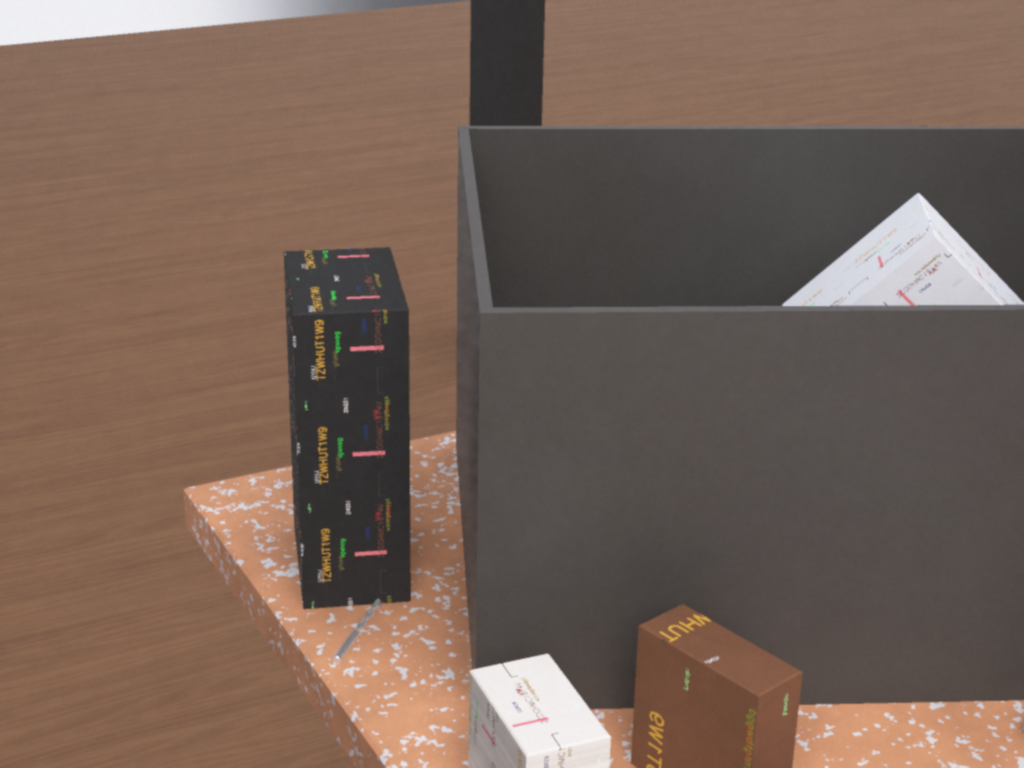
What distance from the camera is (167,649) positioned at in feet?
7.306

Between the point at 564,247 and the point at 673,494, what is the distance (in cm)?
29.6

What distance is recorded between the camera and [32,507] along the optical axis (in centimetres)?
255.8

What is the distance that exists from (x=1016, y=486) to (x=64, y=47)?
4.576 meters

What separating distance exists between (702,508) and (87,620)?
160.0 cm

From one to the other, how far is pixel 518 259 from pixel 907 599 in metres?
0.351

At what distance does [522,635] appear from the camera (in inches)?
34.21

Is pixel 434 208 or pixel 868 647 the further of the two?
pixel 434 208

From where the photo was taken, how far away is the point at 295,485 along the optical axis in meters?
0.989

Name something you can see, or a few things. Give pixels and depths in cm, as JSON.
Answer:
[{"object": "box", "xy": [349, 425], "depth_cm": 92.8}]

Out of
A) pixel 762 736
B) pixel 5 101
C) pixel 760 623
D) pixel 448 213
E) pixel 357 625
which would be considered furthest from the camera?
pixel 5 101

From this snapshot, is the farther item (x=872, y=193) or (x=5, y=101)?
(x=5, y=101)

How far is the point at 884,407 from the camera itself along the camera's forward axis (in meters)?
0.828

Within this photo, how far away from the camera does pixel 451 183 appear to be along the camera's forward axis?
3968 millimetres

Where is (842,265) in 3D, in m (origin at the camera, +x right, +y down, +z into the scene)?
(0.186, -0.067, 0.979)

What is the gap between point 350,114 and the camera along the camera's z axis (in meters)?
4.462

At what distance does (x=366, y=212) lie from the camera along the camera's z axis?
3.775 metres

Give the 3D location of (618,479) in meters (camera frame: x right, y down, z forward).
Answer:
(0.051, 0.046, 0.835)
